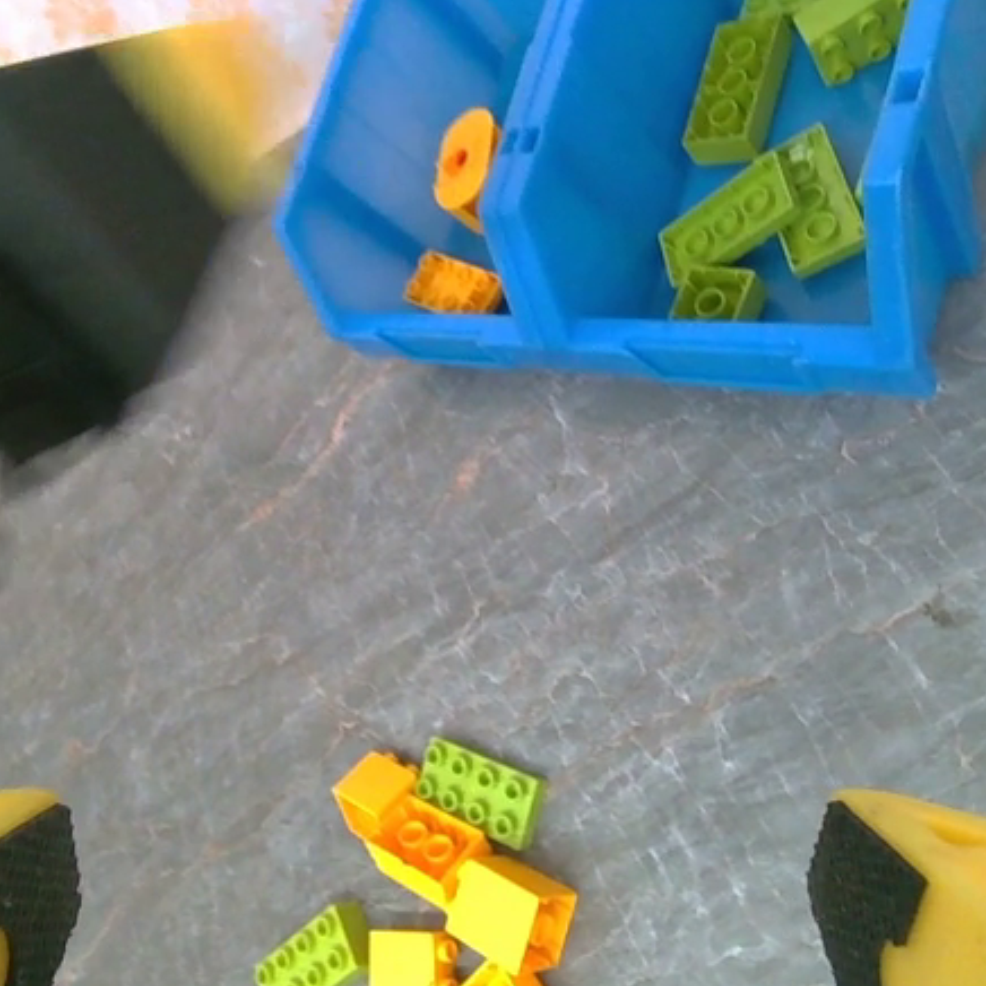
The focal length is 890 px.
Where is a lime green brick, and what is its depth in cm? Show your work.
Position in the image: (738, 91)
Endpoints: (716, 164), (760, 19)
Size in pixels = √((760 - 716)² + (164 - 19)²) = 152 px
Real size ≈ 7.1 cm
Depth = focal length × real size / size in pixels = 890 × 7.1 / 152 = 41.6 cm
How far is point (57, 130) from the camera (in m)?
0.144
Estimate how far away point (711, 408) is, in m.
0.396
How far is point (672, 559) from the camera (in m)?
0.388
